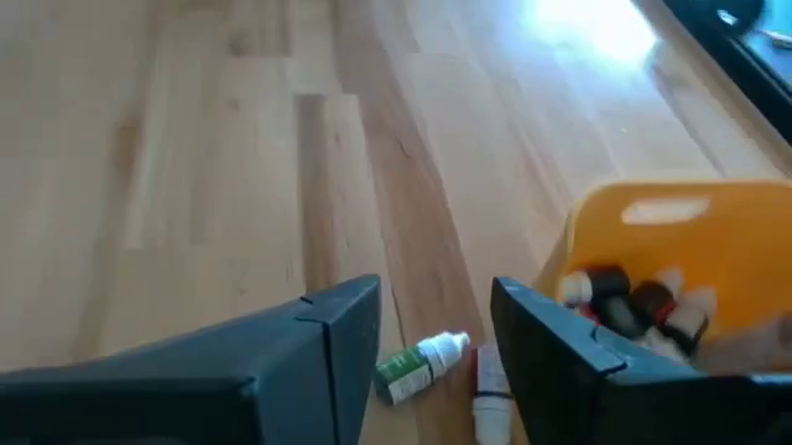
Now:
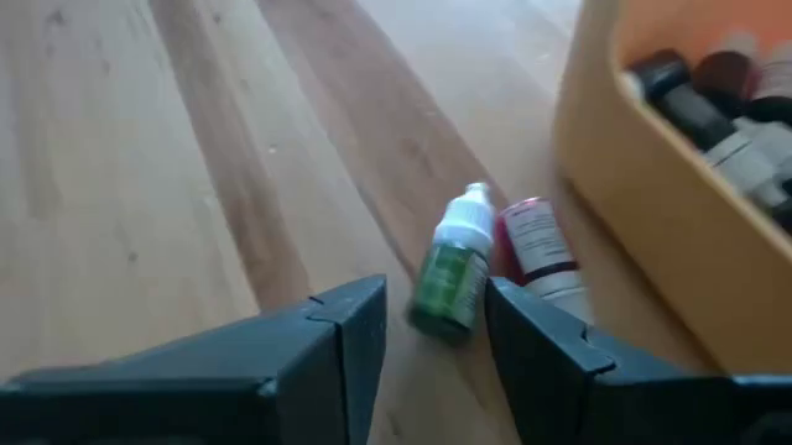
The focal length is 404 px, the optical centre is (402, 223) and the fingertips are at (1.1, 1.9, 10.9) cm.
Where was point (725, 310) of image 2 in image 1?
out of view
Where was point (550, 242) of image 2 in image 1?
[498, 377]
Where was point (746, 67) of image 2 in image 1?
[668, 299]
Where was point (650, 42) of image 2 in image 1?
[611, 259]
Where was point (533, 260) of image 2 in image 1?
[486, 384]
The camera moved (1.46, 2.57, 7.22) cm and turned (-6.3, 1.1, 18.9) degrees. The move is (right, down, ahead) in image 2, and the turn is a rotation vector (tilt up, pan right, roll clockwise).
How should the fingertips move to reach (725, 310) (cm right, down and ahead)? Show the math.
In image 1: out of view, so can't triangulate
Estimated depth ≈ 9.2 cm
Right of the camera = (x - centre x) × depth / focal length = (725 - 402) × 9.2 / 404 = 7.4 cm
Down from the camera = (y - centre y) × depth / focal length = (310 - 223) × 9.2 / 404 = 2.0 cm
From the fingertips = (right, down, depth) - fingertips = (7.4, 2.0, 9.2) - (1.1, 1.9, 10.9) = (6.3, 0.1, -1.7) cm
Between the fingers? no
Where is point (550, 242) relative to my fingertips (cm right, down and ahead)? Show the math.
In image 1: (498, 377)
Lens distortion: small
With the camera's turn undone = (498, 377) rotated by (6.3, -1.1, -18.9) degrees = (523, 292)
Shift in y = 292 - 242 = 50 px
Pixels from centre = 292 - 223 = 69 px
Depth = (focal length × move down - pixels from centre × move ahead) / shift = (404 × 2.57 - 69 × 7.22) / 50 = (1038.28 - 498.18) / 50 = 540.1 / 50 = 10.8 cm
Right of the camera = (x - centre x) × depth / focal length = (550 - 402) × 10.8 / 404 = 4.0 cm
Down from the camera = (y - centre y) × depth / focal length = (242 - 223) × 10.8 / 404 = 0.5 cm
From the fingertips = (right, down, depth) - fingertips = (4.0, 0.5, 10.8) - (1.1, 1.9, 10.9) = (2.9, -1.4, -0.1) cm
Between the fingers? maybe
